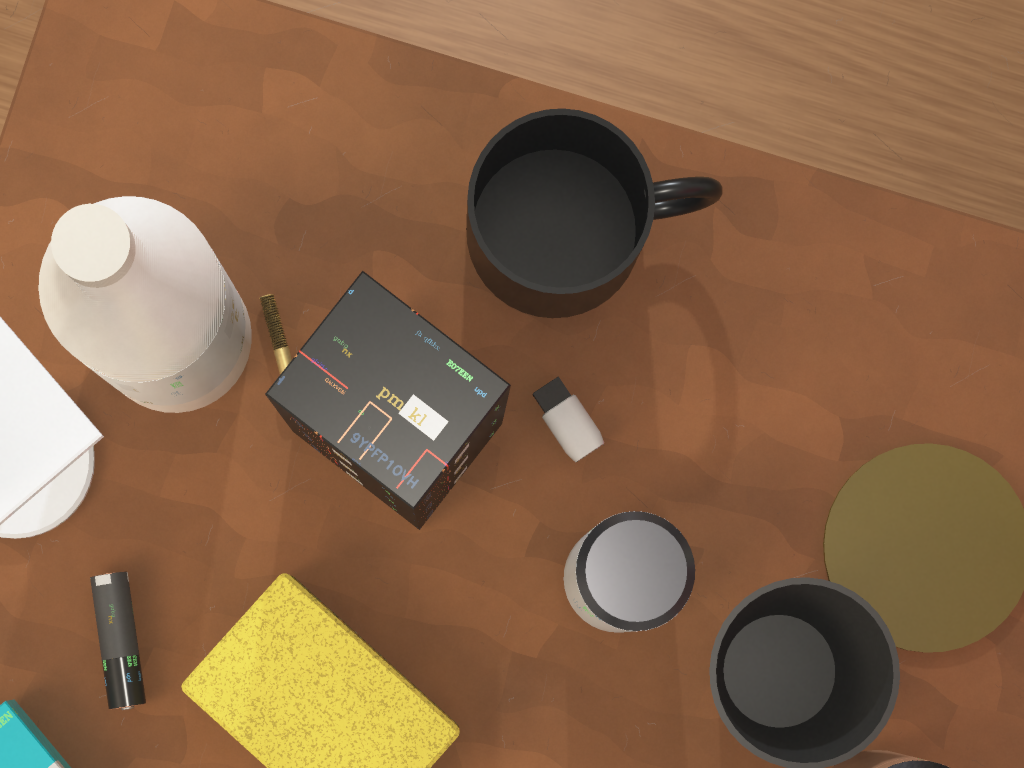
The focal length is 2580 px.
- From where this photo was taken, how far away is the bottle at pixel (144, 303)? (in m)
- I'd estimate 1.05 meters.
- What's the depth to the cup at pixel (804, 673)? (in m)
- 1.27 meters or so.
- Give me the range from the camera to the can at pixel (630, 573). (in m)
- Its depth is about 1.14 meters.
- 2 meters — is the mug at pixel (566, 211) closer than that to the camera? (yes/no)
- Yes.
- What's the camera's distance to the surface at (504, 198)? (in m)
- Estimated at 1.29 meters.
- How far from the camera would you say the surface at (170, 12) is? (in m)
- 1.30 meters.
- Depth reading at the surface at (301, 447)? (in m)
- The depth is 1.28 meters.
